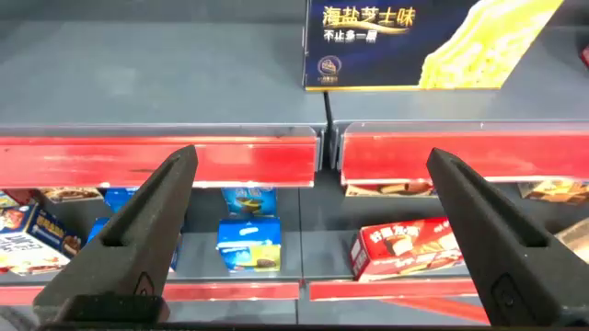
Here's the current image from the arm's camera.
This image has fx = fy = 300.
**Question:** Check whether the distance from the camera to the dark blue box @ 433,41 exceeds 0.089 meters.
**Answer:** Yes.

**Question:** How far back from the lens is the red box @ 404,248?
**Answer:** Roughly 0.492 meters.

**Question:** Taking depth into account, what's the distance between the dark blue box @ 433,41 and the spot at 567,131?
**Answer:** 0.116 meters or so.

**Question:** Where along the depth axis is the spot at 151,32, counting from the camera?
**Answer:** The spot at 151,32 sits about 0.283 meters away.

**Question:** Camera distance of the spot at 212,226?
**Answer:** 0.615 meters, roughly.

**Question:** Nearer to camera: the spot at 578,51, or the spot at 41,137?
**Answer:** Pretty sure it's the spot at 41,137.

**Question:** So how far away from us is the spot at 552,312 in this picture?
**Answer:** I'd estimate 0.064 meters.

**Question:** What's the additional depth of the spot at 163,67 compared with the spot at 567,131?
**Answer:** It's 0.045 meters farther away.

